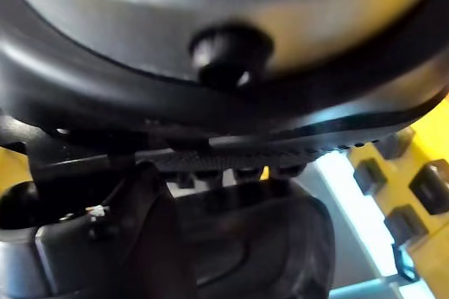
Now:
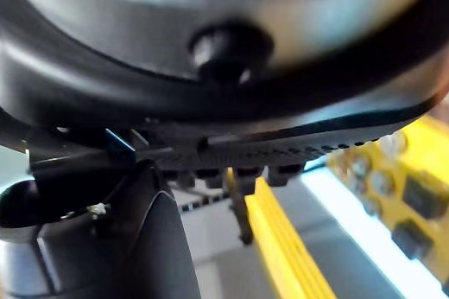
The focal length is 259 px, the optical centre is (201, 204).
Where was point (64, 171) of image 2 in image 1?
on the gripper
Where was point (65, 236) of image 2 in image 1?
on the gripper
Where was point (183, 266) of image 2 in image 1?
on the gripper
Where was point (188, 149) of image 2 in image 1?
on the gripper
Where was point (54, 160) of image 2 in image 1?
moved
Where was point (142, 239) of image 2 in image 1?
on the gripper
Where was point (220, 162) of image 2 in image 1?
on the gripper
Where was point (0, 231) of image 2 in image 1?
on the gripper
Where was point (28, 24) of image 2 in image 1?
on the gripper
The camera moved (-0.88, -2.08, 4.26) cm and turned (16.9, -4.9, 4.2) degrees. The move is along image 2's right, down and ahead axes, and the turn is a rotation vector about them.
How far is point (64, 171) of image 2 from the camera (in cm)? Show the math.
Same point in image 1: it moves with the camera, so can't triangulate
Depth ≈ 6.6 cm
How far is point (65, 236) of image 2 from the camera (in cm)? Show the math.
Same point in image 1: it moves with the camera, so can't triangulate
Depth ≈ 5.3 cm
